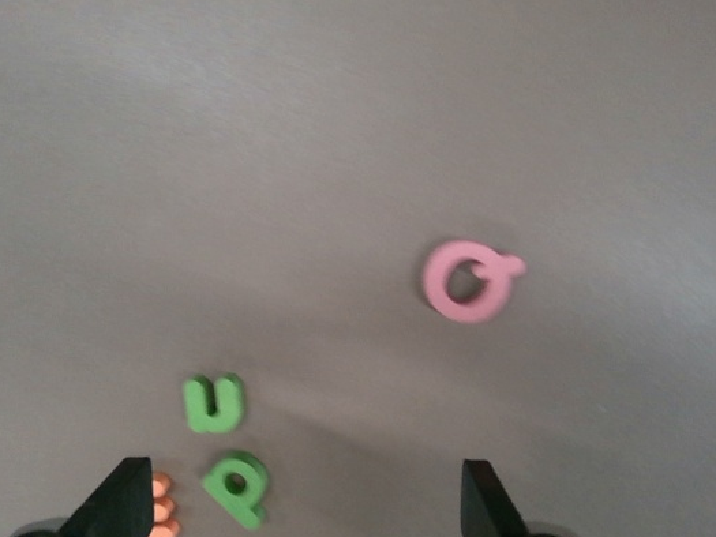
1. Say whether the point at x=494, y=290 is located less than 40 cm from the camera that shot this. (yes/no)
yes
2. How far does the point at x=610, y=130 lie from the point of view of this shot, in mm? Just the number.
209
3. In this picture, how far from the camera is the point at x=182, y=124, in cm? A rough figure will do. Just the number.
22
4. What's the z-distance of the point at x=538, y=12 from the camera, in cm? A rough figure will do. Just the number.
21
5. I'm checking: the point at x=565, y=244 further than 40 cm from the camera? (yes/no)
no
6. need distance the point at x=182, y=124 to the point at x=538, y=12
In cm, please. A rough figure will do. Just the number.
15
